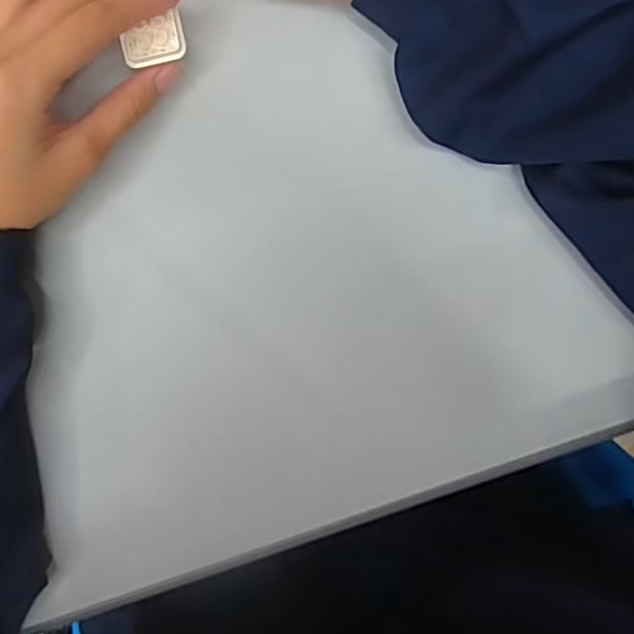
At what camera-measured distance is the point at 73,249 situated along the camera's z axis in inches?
11.19

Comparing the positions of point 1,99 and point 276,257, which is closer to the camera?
point 1,99

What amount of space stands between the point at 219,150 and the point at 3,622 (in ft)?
0.738

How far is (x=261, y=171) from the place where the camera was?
11.07 inches

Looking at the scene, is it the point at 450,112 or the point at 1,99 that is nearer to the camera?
the point at 1,99

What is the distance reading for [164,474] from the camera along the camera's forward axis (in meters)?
0.298

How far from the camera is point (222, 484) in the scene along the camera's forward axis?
0.299 metres

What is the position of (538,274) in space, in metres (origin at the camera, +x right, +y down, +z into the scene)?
(0.093, -0.023, 0.302)

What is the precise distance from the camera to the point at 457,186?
292mm

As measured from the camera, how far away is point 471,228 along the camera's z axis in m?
0.295

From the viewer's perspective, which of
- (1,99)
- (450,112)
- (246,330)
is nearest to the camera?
(1,99)

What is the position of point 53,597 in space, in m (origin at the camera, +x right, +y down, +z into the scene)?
(-0.122, 0.125, 0.299)

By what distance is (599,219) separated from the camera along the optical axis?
0.903 feet

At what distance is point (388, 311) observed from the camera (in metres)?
0.300

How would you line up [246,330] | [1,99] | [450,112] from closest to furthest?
[1,99] < [450,112] < [246,330]

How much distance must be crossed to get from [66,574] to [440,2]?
0.297 metres

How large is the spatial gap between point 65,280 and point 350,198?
0.461 ft

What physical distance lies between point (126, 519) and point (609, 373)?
22.1 centimetres

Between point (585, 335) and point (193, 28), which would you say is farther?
point (585, 335)

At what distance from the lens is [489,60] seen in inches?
9.68

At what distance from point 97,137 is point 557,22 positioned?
18.5 centimetres

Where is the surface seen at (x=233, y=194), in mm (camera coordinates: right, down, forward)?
(-39, -57, 282)

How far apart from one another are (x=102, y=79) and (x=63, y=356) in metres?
0.137
